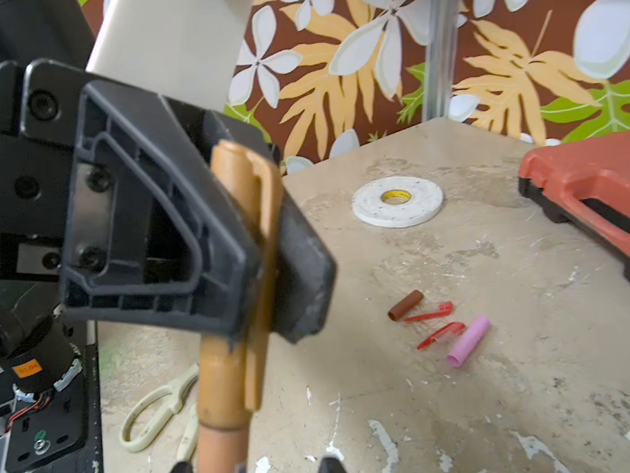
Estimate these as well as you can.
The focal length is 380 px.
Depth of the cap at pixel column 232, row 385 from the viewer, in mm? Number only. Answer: 74
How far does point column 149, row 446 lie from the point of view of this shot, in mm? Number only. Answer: 311
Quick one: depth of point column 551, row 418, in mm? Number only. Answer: 316
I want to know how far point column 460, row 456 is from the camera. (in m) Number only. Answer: 0.295
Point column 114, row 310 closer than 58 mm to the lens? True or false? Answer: False
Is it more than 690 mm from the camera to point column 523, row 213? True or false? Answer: False
